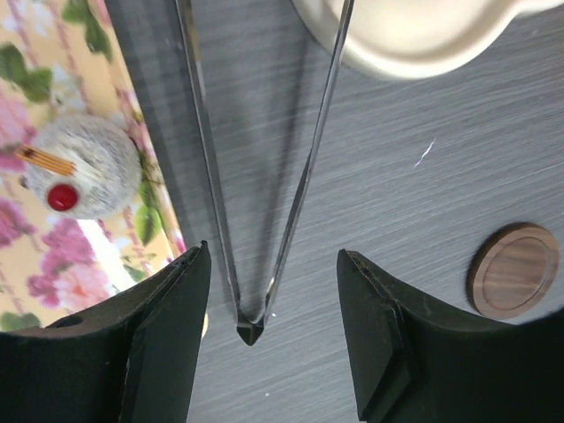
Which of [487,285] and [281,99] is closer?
[281,99]

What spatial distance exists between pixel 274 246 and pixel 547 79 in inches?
9.33

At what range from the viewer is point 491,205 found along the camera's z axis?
0.909 feet

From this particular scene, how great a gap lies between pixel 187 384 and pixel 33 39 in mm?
180

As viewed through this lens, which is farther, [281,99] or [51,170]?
[281,99]

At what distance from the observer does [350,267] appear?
121 millimetres

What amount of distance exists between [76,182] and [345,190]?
6.33 inches

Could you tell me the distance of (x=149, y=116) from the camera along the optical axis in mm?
199

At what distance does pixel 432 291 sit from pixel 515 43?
0.194m

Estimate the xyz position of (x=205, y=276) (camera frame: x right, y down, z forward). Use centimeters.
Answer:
(-3.0, 2.6, 13.7)

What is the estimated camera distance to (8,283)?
7.92 inches

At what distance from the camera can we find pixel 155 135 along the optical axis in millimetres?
203

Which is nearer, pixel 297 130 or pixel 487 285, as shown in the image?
pixel 297 130

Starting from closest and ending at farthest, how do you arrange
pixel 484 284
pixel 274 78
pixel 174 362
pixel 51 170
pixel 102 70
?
pixel 174 362 < pixel 51 170 < pixel 102 70 < pixel 274 78 < pixel 484 284

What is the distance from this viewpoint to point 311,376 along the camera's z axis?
28.2 cm

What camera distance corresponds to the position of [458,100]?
0.243 meters

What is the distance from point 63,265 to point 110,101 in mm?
100

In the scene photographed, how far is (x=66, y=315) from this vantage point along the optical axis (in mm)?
215

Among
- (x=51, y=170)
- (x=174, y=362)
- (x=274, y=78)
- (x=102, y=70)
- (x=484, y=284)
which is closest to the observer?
(x=174, y=362)

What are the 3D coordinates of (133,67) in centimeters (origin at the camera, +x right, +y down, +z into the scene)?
(-8.1, -7.9, 19.0)

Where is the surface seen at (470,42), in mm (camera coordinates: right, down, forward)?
(121, -109, 222)

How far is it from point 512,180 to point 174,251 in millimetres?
261

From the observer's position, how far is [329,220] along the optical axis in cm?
24.6
